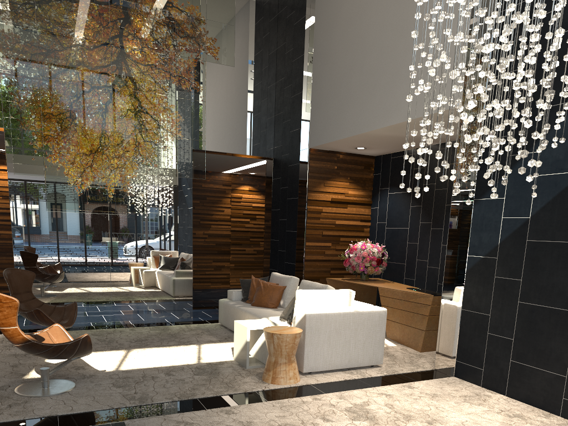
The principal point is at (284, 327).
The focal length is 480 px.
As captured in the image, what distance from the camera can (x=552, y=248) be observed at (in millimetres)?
4090

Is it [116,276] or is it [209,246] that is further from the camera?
[209,246]

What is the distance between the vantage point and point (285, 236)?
8.62 m

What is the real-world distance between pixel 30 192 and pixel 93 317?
6.87ft

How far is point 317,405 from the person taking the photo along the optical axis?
414 cm

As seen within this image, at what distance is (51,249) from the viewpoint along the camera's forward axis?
7568 mm

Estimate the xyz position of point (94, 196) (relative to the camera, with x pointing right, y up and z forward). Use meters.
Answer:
(-2.72, 1.89, 6.85)

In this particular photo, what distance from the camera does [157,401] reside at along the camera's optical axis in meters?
4.09

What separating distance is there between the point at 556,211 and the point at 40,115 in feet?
20.7

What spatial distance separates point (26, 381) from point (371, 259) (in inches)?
197

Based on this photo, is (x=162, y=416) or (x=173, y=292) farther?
(x=173, y=292)

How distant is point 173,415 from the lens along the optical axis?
3.80 metres

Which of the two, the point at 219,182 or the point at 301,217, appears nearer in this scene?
the point at 301,217

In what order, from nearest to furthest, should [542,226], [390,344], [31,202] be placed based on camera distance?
[542,226]
[390,344]
[31,202]

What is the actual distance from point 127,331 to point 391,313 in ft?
12.2

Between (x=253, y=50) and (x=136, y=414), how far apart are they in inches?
283

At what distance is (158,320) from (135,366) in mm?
2671

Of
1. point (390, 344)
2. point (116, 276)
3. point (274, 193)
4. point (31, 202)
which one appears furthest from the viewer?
point (274, 193)

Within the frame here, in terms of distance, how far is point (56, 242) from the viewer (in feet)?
24.9

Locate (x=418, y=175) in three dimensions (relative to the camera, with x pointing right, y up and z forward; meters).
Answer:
(0.97, 1.10, 3.44)

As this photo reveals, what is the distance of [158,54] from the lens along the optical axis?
686cm

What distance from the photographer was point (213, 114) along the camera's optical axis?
8260mm

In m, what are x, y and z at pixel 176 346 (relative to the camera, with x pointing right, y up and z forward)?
(-1.34, -0.24, 5.98)
